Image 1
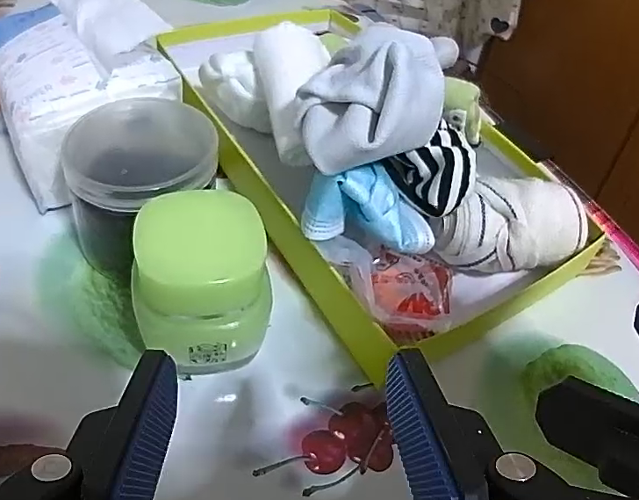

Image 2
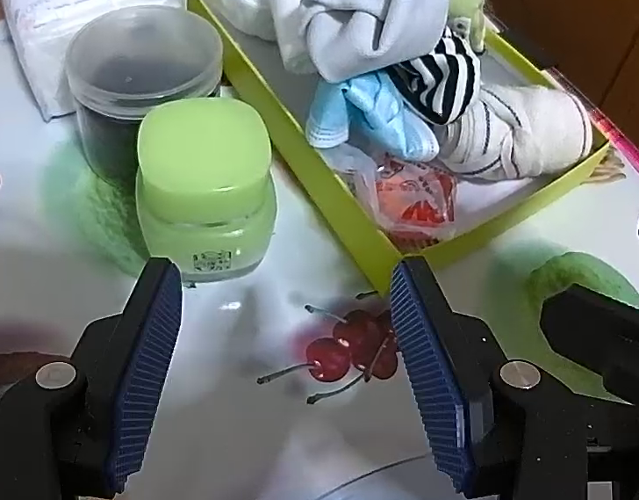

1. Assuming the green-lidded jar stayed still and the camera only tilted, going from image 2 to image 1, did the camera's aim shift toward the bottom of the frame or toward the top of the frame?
toward the top of the frame
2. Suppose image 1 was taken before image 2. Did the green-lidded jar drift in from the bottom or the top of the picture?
the bottom
